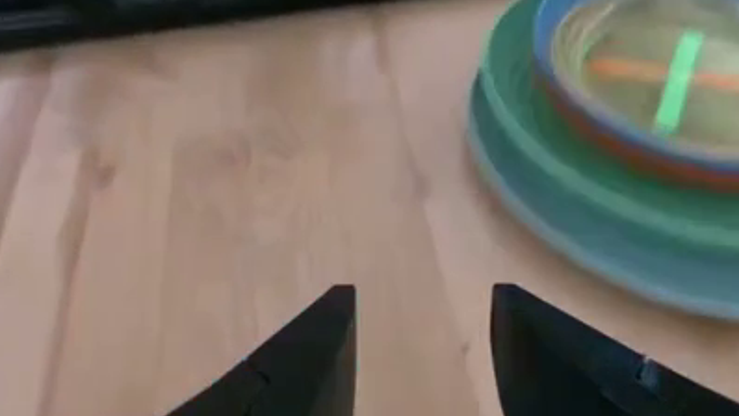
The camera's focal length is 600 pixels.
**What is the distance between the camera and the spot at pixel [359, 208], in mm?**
Close to 334 mm.

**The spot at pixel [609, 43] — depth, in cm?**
Close to 35.8 cm.

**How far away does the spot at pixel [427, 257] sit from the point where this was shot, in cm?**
Looks like 31.1 cm.

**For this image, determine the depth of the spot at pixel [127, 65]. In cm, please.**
It's about 43.7 cm away.

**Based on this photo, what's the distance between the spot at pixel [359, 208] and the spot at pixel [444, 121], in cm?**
Around 8.9 cm.

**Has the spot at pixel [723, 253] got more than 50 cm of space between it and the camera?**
No

